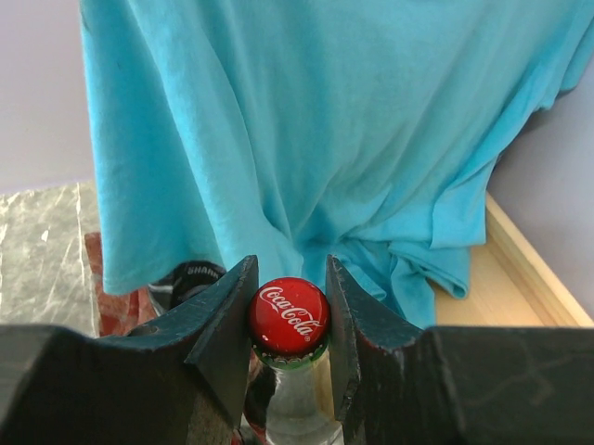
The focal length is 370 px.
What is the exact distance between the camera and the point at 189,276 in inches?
11.36

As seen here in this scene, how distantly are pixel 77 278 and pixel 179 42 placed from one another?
0.438 meters

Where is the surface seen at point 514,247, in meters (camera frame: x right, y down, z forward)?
(0.250, 0.033, 0.429)

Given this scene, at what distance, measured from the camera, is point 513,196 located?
47.9cm

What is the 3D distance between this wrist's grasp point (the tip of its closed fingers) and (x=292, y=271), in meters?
0.103

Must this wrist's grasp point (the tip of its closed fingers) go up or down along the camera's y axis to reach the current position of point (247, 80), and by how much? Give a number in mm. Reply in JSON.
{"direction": "up", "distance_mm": 79}

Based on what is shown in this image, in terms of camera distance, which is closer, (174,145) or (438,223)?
(174,145)

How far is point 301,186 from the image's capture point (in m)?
0.265

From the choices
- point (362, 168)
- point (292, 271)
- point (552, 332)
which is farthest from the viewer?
point (362, 168)

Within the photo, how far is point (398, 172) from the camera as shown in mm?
364

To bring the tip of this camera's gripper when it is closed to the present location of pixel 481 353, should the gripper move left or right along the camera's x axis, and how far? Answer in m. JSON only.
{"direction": "right", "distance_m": 0.021}

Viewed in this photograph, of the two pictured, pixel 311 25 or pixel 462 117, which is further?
pixel 462 117

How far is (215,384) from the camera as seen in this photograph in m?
0.078

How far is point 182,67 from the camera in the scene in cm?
12.5

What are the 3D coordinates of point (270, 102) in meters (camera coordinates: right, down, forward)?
(-0.017, -0.059, 0.183)

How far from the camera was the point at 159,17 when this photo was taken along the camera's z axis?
0.113 m

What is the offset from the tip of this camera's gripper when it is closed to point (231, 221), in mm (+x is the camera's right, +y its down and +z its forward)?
(-30, -18, 28)

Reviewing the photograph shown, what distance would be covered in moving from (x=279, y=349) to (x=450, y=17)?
218mm

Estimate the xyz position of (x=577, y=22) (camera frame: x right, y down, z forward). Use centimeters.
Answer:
(23.4, -16.9, 30.8)

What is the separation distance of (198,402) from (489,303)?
1.437 ft

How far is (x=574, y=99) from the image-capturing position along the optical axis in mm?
370

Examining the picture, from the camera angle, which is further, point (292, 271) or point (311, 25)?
point (292, 271)

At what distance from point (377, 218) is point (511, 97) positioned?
0.181m

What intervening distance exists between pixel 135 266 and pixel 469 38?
0.263 metres

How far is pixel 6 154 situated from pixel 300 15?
1.713 ft

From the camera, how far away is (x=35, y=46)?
1.287 feet

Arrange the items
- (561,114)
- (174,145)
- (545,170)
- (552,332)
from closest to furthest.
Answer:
1. (552,332)
2. (174,145)
3. (561,114)
4. (545,170)
